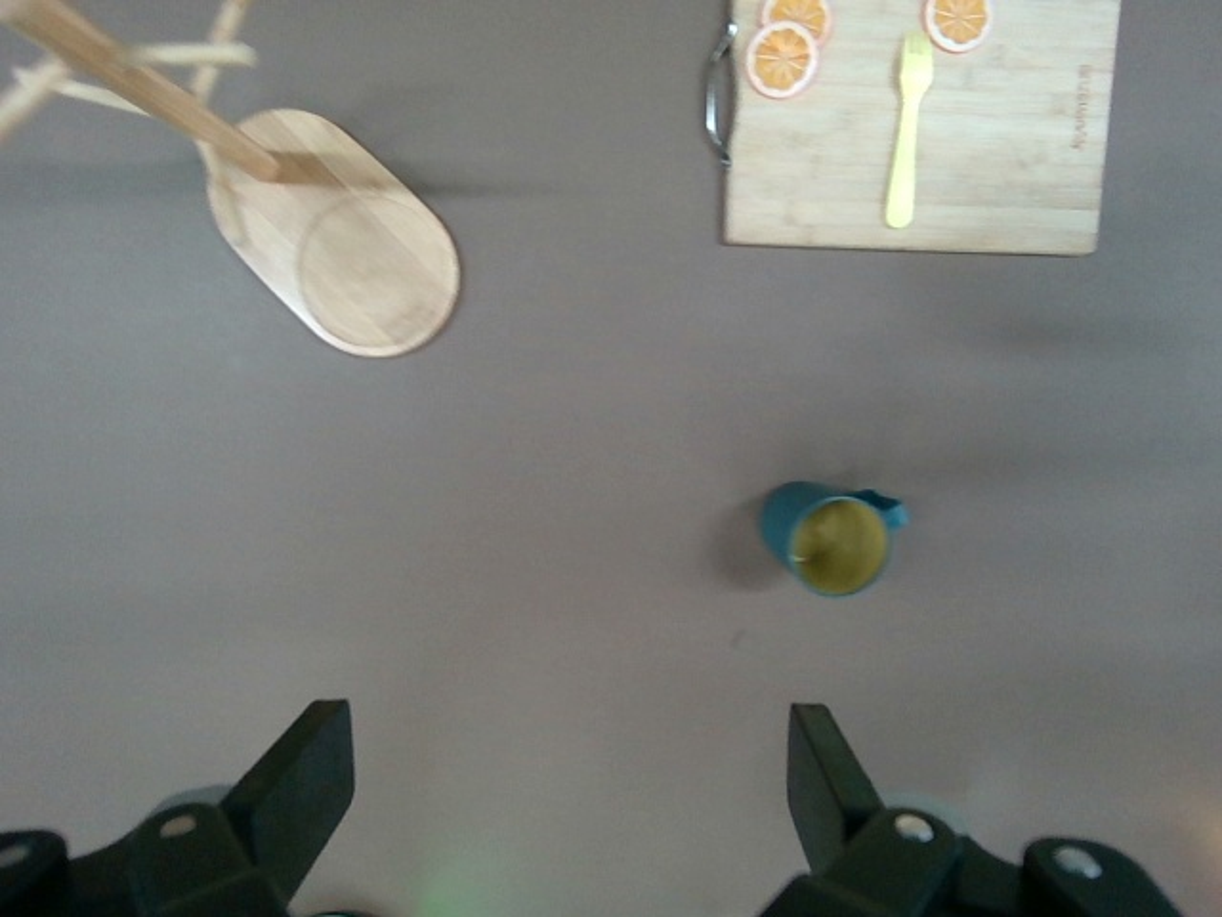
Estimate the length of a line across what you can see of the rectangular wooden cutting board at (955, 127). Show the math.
Actual span ~ 34.8 cm
Endpoints: (707, 127), (1108, 127)
Span in the image = 1108 - 707 = 401 px
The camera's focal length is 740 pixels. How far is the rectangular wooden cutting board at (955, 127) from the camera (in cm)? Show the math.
Distance from the camera = focal length * actual span / span in the image = 740 * 34.8 / 401 = 64.2 cm
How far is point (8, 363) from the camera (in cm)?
59.8
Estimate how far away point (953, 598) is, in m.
0.70
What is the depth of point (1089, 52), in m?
0.62
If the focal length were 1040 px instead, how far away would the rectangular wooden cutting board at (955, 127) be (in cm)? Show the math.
Distance from the camera = focal length * actual span / span in the image = 1040 * 34.8 / 401 = 90.3 cm
